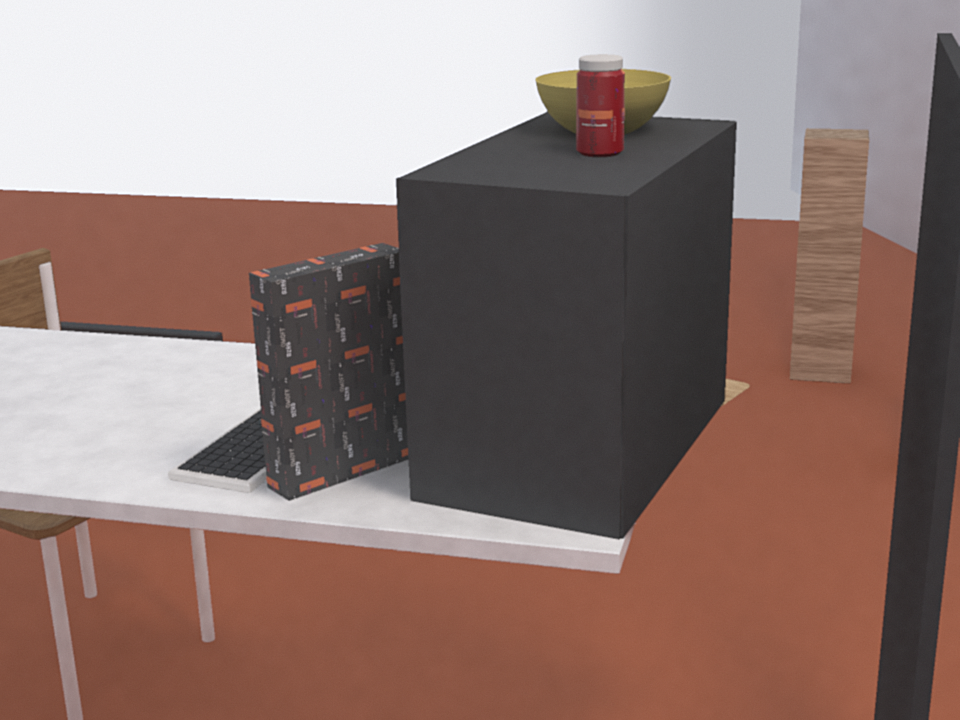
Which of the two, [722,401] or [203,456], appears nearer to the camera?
[203,456]

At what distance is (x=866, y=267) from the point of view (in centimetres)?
557.7

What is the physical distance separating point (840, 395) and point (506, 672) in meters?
1.874

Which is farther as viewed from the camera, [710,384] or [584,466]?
[710,384]

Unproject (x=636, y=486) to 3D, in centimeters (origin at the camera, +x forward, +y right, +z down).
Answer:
(166.7, 19.6, 15.8)

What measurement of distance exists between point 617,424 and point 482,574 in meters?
1.705

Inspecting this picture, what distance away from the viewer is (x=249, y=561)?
10.881 ft

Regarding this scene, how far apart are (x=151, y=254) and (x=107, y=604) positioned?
314.6 cm

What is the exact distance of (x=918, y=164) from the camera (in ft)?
18.612

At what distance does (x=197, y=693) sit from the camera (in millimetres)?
2786

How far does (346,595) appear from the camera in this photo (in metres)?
3.149

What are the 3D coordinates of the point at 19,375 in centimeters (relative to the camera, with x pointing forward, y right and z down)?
(223.6, -77.2, 2.6)

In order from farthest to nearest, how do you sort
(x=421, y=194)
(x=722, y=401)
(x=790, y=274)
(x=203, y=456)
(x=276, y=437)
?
(x=790, y=274) > (x=722, y=401) > (x=203, y=456) > (x=276, y=437) > (x=421, y=194)

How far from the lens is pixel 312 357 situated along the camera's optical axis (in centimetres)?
172.7

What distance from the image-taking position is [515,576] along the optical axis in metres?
3.215

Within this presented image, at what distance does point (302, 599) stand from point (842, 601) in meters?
1.254

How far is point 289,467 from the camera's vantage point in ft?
5.738
